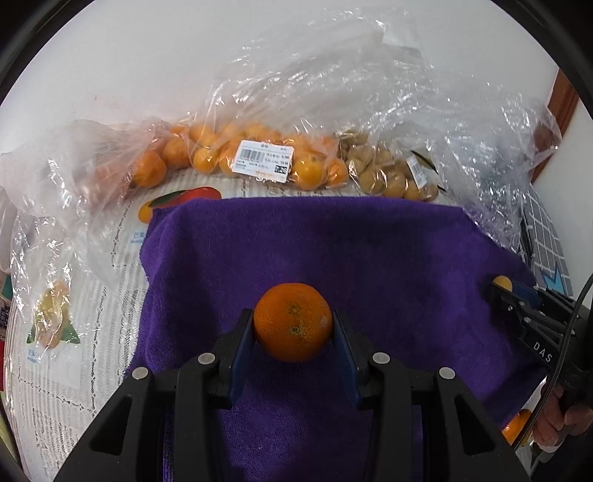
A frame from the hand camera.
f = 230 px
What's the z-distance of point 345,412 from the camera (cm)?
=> Approximately 11.2 cm
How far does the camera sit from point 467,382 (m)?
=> Approximately 0.123 m
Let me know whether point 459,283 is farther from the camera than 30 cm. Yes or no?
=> No
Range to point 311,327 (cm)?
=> Approximately 10.1 cm
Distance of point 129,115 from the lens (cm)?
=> Approximately 20.4 cm
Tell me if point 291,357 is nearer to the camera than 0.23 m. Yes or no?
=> Yes
